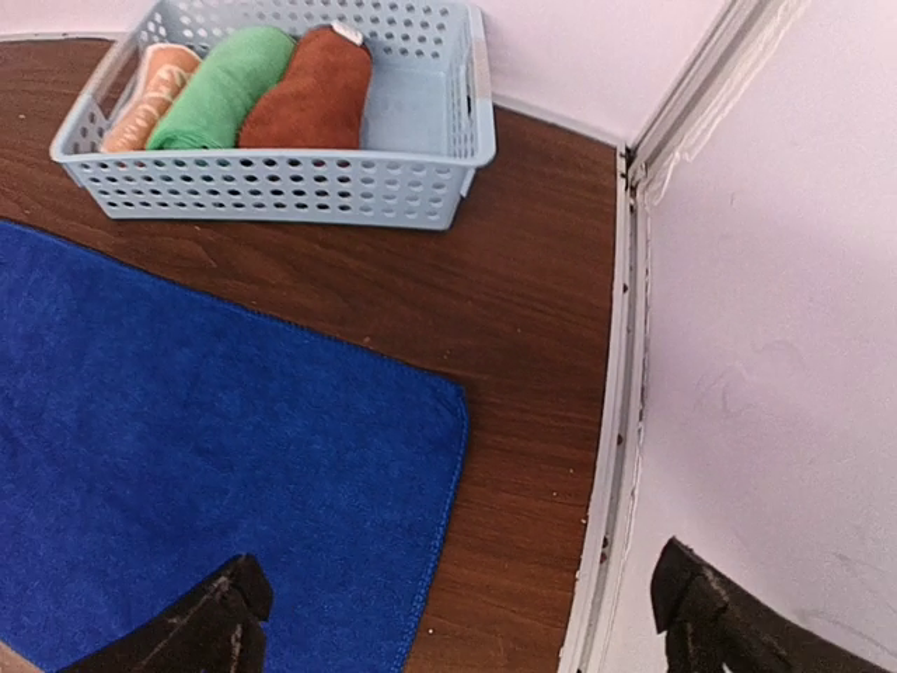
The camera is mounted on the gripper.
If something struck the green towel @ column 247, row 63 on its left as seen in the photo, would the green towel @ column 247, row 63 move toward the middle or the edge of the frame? The middle.
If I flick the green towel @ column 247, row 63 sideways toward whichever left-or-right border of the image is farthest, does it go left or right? Right.
